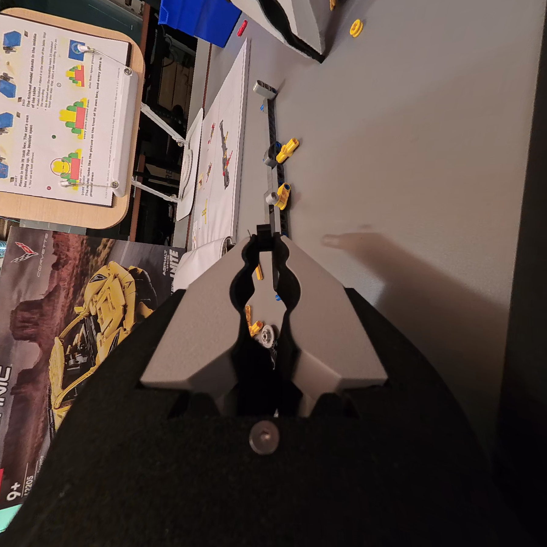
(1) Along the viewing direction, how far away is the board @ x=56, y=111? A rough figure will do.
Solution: 16 in or so.
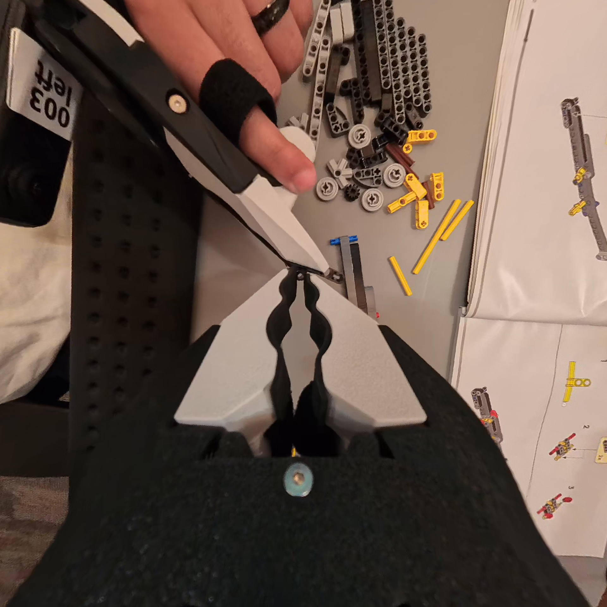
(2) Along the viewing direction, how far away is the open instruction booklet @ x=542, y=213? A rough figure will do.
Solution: 9 in or so.
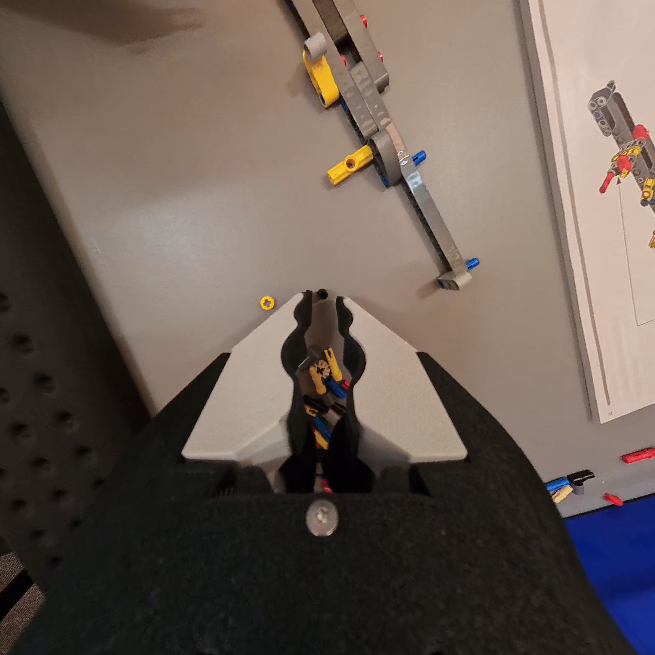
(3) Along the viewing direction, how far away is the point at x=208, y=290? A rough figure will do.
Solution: 6 in or so.
